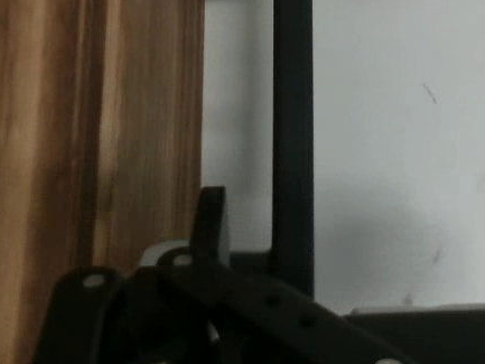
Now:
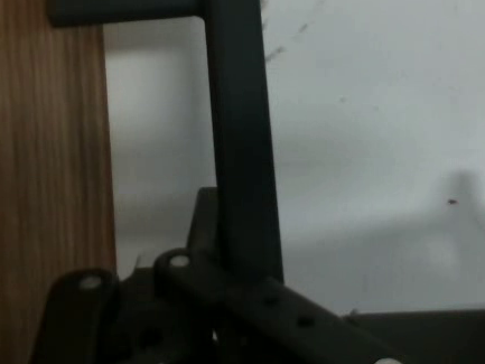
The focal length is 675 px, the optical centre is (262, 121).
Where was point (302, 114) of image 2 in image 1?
out of view
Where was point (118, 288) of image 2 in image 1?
on the gripper
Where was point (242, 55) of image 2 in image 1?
out of view
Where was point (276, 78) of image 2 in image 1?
out of view
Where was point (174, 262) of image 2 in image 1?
on the gripper
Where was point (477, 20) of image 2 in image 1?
out of view
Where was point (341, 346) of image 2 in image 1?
on the gripper
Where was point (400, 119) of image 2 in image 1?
out of view
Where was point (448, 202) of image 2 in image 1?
out of view
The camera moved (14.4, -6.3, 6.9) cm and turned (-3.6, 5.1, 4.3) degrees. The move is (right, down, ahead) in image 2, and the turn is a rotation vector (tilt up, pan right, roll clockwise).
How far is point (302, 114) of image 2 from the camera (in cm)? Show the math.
Same point in image 1: out of view, so can't triangulate
Depth ≈ 23.6 cm
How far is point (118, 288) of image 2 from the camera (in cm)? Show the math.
Same point in image 1: it moves with the camera, so can't triangulate
Depth ≈ 12.9 cm
